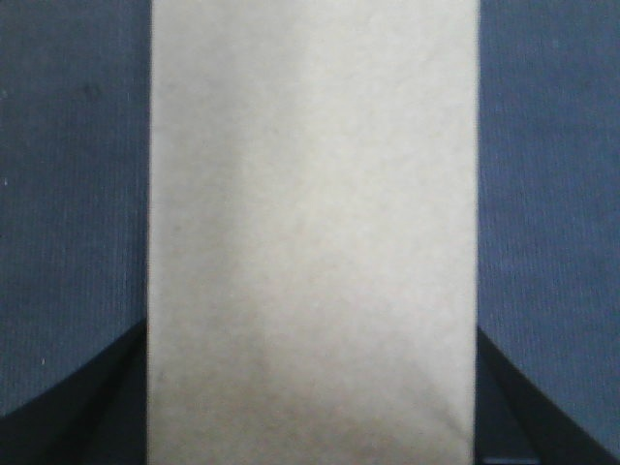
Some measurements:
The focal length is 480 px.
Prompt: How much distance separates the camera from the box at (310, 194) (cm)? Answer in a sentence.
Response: The distance from the camera to the box at (310, 194) comes out to 8.2 centimeters.

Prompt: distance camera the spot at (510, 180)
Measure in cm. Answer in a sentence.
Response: From the viewpoint of this photo, the spot at (510, 180) is 26.2 centimeters away.

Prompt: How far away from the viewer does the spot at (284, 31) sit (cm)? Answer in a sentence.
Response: Measured from the camera, the spot at (284, 31) is 8.5 centimeters away.

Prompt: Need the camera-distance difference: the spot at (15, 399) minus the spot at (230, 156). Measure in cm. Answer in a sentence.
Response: In this image, the spot at (15, 399) is behind the spot at (230, 156) by roughly 14.8 centimeters.

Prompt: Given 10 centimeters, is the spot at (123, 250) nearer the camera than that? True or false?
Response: false

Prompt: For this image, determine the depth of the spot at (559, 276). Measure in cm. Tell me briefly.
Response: The spot at (559, 276) is at a depth of 25.6 centimeters.

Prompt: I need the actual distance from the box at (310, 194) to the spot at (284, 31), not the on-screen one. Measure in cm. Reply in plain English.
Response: Straight-line distance, the box at (310, 194) to the spot at (284, 31): 2.9 centimeters.

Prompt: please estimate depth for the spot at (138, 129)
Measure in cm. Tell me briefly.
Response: The depth at the spot at (138, 129) is 25.4 centimeters.

